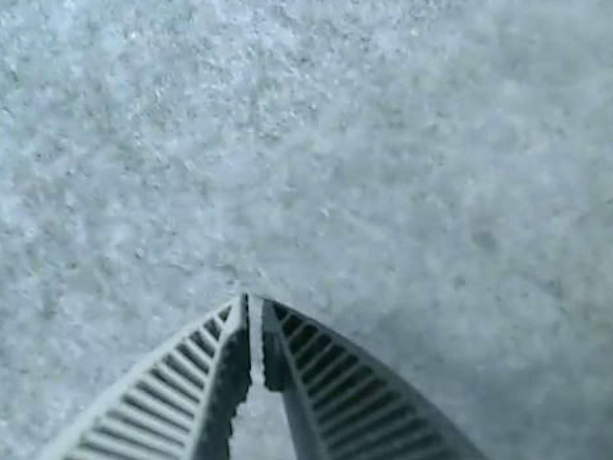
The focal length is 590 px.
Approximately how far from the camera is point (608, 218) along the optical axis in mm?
135

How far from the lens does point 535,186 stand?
13.8 cm

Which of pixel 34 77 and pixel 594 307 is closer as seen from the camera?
pixel 594 307

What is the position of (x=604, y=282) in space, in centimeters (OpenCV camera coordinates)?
(6.6, 1.2, 13.2)

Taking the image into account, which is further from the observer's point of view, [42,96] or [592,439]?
[42,96]

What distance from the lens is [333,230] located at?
0.464 feet

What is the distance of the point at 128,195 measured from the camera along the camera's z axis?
5.87 inches

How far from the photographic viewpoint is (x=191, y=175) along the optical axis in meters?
0.148

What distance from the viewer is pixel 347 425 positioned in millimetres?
91

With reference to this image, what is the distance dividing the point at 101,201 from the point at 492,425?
0.350 feet

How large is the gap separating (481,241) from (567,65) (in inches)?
1.86

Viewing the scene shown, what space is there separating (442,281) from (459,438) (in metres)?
0.053

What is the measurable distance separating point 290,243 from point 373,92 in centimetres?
4.3

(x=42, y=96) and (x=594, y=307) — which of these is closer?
(x=594, y=307)

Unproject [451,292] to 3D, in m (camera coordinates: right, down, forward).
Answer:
(0.033, 0.014, 0.136)

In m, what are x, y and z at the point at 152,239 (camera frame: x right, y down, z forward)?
(-0.038, 0.002, 0.146)

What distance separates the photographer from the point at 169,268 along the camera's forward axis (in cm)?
14.4

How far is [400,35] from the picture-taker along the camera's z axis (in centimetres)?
14.8

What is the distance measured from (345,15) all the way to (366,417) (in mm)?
103

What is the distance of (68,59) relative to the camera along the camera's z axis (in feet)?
0.519
